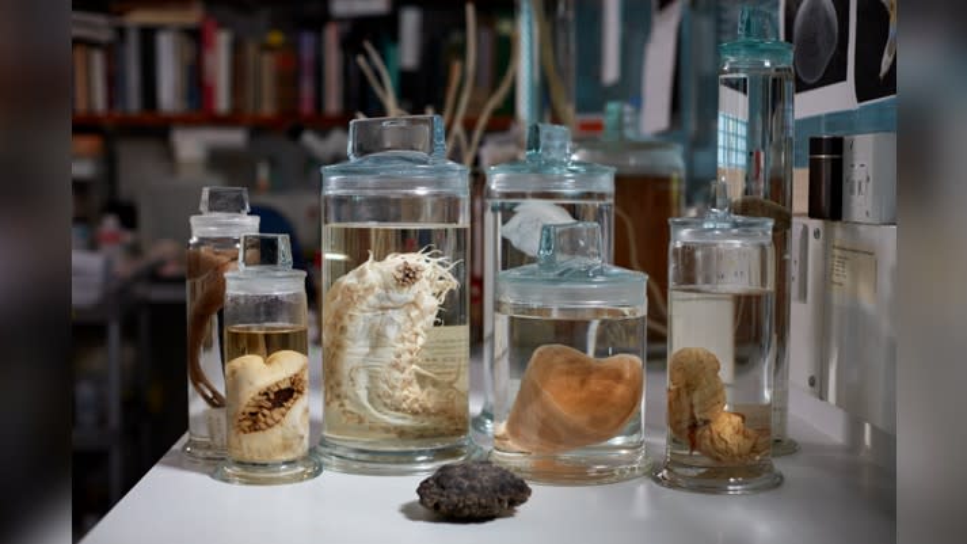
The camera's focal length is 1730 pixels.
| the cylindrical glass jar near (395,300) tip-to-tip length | 0.28 m |
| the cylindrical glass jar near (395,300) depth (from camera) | 1.36 m |
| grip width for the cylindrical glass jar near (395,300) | 0.11 m |
